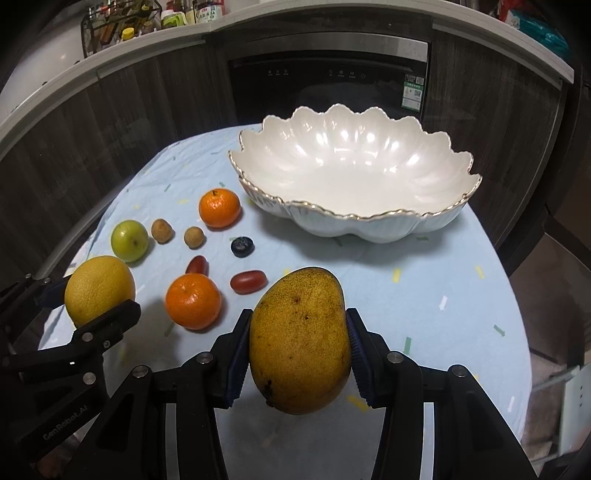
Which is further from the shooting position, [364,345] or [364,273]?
[364,273]

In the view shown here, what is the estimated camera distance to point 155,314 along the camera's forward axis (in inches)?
6.86

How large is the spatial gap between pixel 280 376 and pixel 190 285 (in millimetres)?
108

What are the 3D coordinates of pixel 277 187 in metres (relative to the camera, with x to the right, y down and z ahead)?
(-0.025, -0.079, 0.259)

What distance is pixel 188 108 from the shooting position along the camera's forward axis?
0.541 m

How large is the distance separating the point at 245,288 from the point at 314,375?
4.55 inches

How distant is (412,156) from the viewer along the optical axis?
0.911ft

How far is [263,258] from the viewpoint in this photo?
0.690ft

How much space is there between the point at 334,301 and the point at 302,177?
21.5 centimetres

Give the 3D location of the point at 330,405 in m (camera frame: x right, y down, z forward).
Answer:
(0.021, 0.098, 0.124)

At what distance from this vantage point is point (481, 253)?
0.186 m

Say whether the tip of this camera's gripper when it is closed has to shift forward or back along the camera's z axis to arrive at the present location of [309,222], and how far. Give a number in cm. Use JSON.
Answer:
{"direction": "forward", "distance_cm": 3.6}

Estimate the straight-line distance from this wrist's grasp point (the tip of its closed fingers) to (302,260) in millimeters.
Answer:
83

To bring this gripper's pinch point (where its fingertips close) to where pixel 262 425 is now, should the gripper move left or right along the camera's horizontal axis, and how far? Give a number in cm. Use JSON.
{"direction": "left", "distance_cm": 2.5}

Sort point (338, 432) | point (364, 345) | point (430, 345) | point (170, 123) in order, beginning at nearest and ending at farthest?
point (364, 345), point (338, 432), point (430, 345), point (170, 123)

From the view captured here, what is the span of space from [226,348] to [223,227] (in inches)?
7.13

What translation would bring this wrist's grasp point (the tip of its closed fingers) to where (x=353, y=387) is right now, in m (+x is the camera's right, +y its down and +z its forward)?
(0.035, 0.053, 0.002)

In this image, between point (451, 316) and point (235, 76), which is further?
point (235, 76)

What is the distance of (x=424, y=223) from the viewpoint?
0.509ft

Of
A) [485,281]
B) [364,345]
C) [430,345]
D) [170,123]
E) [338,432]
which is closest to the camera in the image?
[364,345]

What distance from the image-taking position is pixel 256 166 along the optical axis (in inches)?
9.93

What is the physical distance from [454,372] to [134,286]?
0.603 ft

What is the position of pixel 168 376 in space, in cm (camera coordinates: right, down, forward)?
(-4.8, 4.5, 6.5)

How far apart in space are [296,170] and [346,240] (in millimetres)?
134

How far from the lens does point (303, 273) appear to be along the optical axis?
0.380 feet

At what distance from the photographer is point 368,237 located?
0.569 ft

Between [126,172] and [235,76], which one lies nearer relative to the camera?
[126,172]
